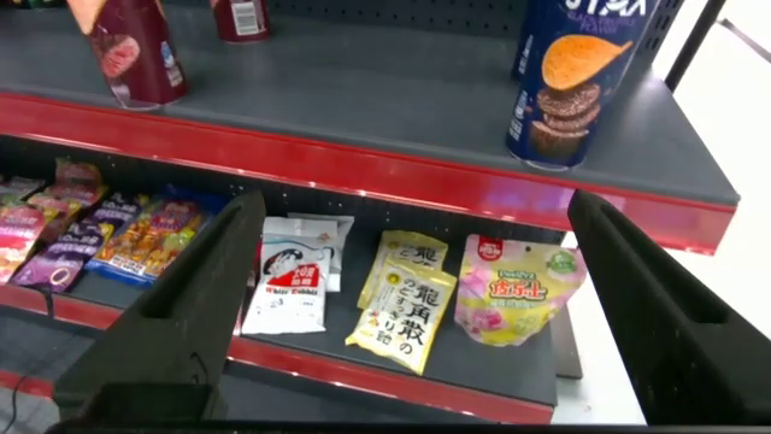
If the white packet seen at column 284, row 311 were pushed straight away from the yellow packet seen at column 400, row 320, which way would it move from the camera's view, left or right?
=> left
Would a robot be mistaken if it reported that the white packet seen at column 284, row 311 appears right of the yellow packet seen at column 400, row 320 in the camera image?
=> yes
